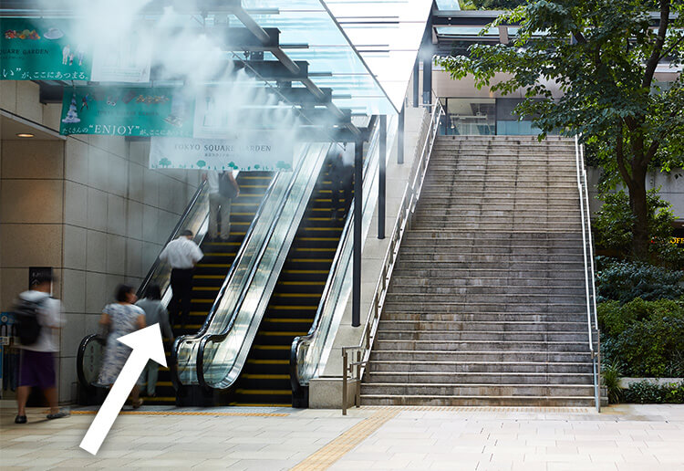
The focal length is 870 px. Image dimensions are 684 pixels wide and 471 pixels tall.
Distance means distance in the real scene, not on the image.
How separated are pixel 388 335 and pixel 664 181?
12515 millimetres

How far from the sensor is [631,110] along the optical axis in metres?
13.1

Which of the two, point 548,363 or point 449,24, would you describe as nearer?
point 548,363

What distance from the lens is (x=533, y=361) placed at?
12320mm

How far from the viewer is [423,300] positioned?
14.1m

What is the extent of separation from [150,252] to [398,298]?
4159 mm

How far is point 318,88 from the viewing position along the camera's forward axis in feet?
33.9

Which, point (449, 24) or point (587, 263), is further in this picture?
point (449, 24)

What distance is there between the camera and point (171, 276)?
1261 centimetres

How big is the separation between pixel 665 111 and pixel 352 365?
7.97 metres

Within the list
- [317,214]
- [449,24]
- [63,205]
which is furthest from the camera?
[449,24]

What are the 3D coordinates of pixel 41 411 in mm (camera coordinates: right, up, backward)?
(-3690, -2156, -10656)

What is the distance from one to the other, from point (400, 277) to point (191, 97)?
621 centimetres

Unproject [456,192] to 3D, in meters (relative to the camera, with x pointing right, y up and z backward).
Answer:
(2.46, 0.93, -18.66)

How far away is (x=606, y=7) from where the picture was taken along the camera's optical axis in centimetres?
1378

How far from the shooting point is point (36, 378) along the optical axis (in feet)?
28.8

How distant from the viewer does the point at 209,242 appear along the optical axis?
14938mm

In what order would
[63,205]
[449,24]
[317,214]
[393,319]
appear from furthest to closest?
[449,24], [317,214], [393,319], [63,205]

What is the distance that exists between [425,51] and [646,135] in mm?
10656

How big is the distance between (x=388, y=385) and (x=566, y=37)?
7.80 m

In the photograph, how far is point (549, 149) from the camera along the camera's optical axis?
2066cm

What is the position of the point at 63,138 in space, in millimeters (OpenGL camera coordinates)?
(-3667, 1278, -11422)

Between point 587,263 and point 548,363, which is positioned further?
point 587,263
